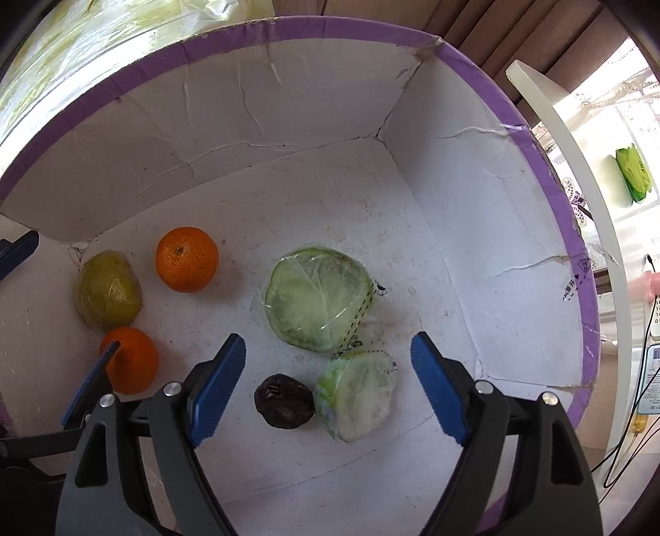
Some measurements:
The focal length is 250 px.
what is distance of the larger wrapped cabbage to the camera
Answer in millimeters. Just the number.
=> 125
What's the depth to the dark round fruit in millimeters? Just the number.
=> 129
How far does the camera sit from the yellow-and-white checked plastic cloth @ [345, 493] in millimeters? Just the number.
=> No yellow-and-white checked plastic cloth in view.
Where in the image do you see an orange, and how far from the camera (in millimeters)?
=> [131, 358], 108 mm
